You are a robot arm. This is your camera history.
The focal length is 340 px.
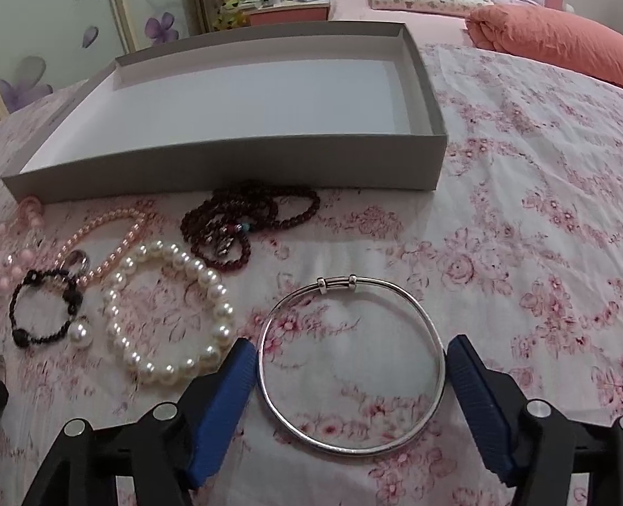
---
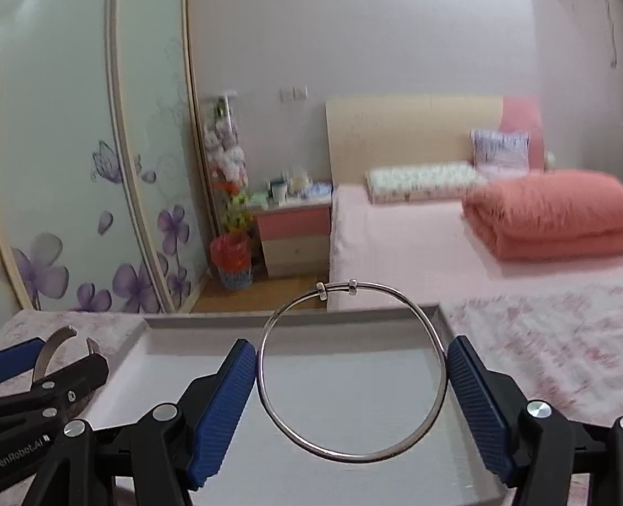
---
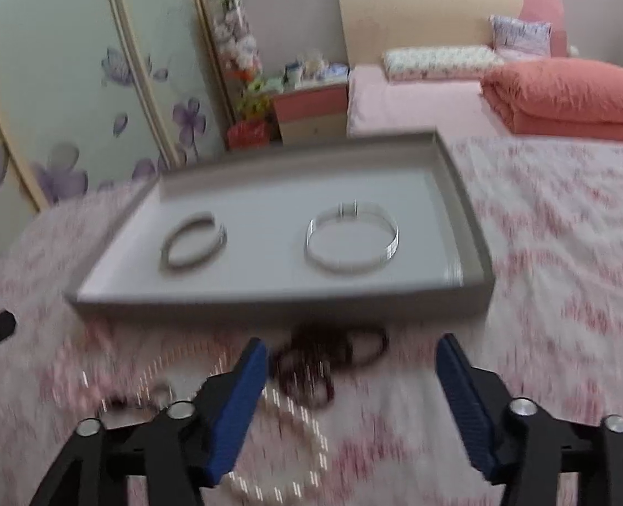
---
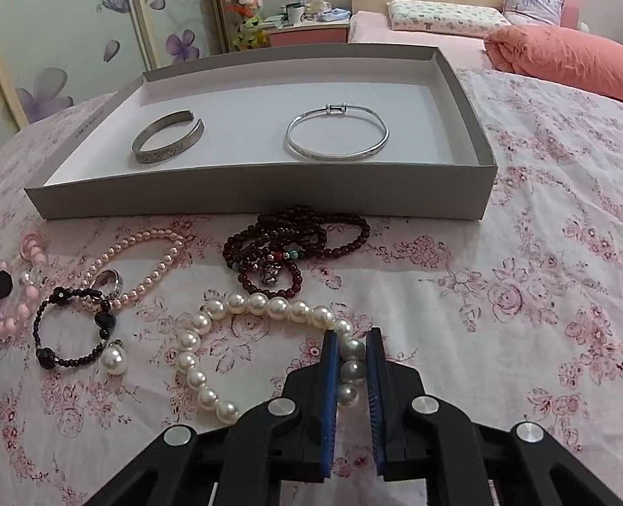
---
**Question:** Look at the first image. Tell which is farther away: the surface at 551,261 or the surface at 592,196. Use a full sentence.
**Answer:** Of the surface at 551,261 and the surface at 592,196, the more remote from the camera is the surface at 592,196.

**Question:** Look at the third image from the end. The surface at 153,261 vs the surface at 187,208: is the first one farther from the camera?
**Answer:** no

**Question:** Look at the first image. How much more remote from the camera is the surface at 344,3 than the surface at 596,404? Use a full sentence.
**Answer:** The difference in camera distance, the surface at 344,3 minus the surface at 596,404, is 135.5 cm.

